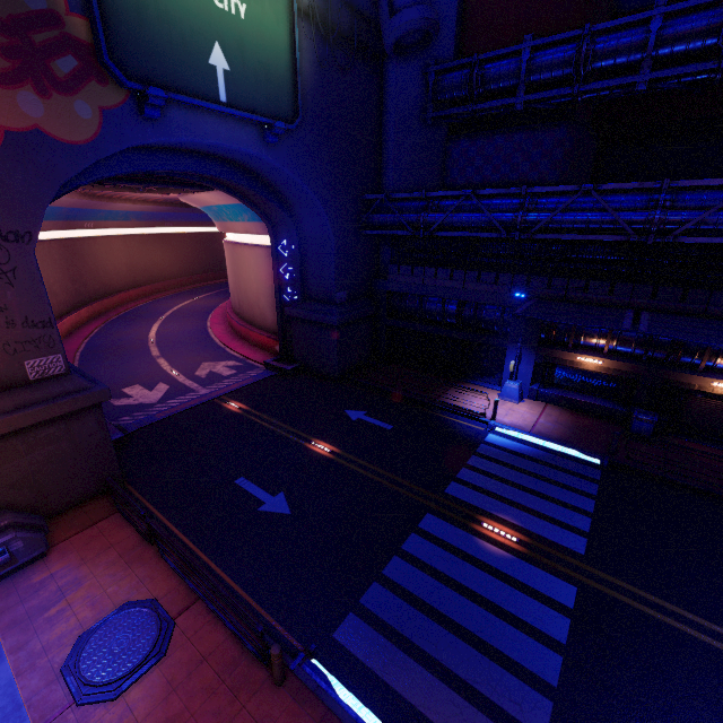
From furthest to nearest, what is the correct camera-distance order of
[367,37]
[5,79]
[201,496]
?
[367,37] > [201,496] > [5,79]

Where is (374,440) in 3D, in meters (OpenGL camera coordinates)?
(0.60, -3.61, -16.62)

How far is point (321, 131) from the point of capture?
707 inches

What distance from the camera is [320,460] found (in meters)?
15.2

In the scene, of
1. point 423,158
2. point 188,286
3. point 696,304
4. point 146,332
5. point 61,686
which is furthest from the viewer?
point 188,286

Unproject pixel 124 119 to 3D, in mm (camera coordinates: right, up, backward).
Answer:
(-7534, 7714, -11508)

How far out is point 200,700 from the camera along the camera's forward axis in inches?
291

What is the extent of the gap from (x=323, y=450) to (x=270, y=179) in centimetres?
1366

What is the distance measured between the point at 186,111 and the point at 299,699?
57.5 feet

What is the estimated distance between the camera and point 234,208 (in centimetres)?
2406

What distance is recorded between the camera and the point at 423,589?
9.88 metres

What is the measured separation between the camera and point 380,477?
1420cm

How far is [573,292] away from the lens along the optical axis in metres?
17.4

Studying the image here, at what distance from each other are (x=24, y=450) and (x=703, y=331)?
883 inches

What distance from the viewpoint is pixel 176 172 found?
51.6 feet

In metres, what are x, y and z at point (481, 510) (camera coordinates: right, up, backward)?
(4.20, -5.18, -12.61)

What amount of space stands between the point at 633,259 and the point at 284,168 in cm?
1610

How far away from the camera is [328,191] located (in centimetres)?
1920

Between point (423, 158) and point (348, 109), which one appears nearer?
point (348, 109)

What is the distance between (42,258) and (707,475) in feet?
146

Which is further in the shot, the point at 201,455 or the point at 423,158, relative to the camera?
the point at 423,158

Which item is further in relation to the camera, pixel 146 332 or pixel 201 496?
pixel 146 332

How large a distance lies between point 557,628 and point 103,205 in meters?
46.6
